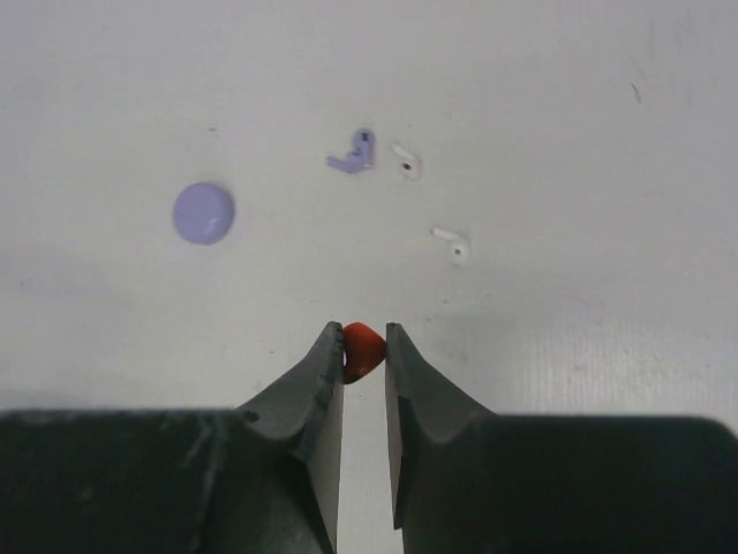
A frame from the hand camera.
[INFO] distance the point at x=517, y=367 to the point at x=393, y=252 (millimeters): 113
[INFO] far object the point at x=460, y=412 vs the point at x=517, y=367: point at x=517, y=367
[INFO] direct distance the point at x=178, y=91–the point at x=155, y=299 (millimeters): 184
